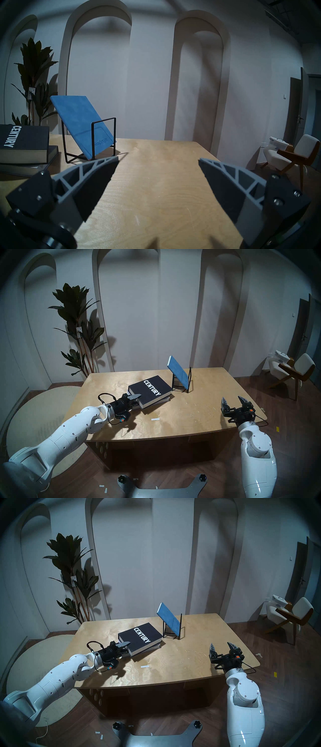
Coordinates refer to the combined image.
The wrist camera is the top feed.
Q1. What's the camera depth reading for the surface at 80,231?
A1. 15.5 centimeters

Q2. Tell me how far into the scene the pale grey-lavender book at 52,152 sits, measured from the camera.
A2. 34.2 centimeters

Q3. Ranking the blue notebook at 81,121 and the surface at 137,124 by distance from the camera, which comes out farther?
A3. The surface at 137,124

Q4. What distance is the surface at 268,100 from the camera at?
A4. 165.6 centimeters

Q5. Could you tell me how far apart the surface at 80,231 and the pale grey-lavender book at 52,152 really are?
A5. 29.5 centimeters

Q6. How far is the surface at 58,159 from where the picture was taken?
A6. 35.9 centimeters

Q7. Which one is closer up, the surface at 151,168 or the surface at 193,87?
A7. The surface at 151,168

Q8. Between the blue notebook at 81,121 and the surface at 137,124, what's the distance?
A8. 109.2 centimeters

